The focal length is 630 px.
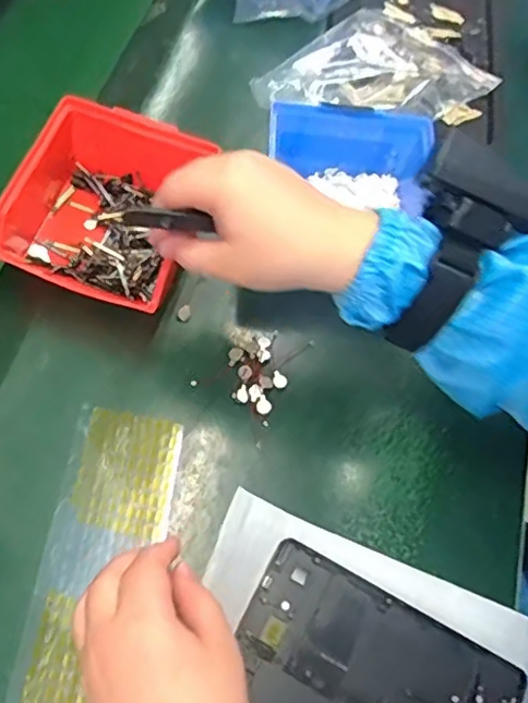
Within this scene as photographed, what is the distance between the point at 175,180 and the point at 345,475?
0.702 ft

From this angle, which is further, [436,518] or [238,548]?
[436,518]

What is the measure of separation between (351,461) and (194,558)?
124 millimetres

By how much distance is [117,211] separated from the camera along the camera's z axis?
476mm

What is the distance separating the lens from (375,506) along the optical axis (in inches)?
16.22

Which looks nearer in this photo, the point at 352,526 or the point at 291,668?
the point at 291,668

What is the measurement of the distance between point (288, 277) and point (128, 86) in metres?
0.324

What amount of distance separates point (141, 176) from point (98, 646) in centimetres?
34.2

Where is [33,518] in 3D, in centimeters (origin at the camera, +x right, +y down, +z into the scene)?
(-14.8, 10.7, 38.1)

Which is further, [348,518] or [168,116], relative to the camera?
[168,116]

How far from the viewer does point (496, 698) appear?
36.4 centimetres

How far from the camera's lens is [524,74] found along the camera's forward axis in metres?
0.681

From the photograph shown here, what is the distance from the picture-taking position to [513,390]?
1.192ft

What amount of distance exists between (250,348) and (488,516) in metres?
0.191

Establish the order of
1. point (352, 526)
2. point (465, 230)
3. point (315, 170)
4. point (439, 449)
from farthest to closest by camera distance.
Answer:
point (315, 170) > point (439, 449) > point (352, 526) > point (465, 230)

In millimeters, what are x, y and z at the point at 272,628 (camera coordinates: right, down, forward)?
(3, 160, 357)

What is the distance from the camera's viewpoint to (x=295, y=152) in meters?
0.525

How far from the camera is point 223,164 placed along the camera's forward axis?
348 mm

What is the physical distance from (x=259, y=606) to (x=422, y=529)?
121 millimetres

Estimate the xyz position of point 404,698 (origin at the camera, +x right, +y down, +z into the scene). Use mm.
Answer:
(76, 194, 354)

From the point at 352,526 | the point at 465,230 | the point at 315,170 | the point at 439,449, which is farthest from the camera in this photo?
the point at 315,170

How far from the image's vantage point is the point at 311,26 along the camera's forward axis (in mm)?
647

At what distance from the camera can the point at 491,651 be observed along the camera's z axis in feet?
1.230
